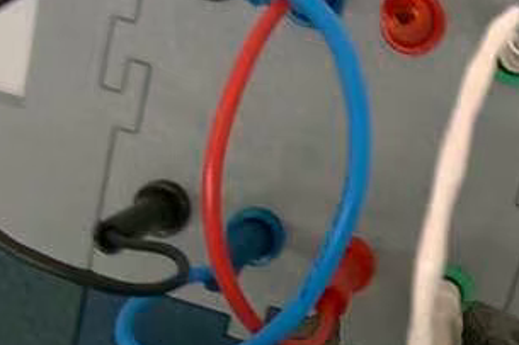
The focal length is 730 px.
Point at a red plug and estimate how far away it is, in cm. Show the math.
Location: (412, 16)
Endpoints: (380, 22), (444, 22)
Size in pixels = 444 − 380 = 64 px
Real size ≈ 1.4 cm
Distance from the camera = focal length × real size ÷ size in pixels = 730 × 1.4 ÷ 64 = 16.0 cm
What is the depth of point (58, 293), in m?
0.184
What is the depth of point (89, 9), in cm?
16.9
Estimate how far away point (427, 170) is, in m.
0.164
